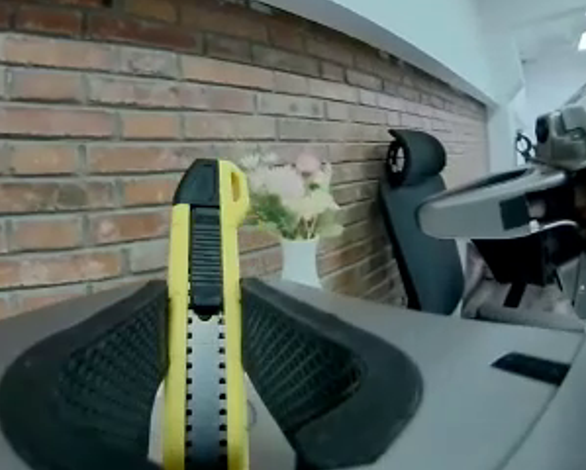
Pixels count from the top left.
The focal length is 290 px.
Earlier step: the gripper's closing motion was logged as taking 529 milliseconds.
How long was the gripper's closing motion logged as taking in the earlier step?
It was logged as taking 529 milliseconds.

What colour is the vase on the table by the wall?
White

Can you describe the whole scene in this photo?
A gripper with black textured fingers holds a yellow and black utility knife above a grey tabletop. Behind it are a vase of pale flowers and a brick wall. A black chair-like backrest and some grey and black equipment are on the right.

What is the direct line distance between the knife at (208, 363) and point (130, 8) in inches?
21.4 in.

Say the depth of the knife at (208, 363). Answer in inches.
4.6 in.

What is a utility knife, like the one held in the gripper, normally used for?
Cutting things such as cardboard or paper

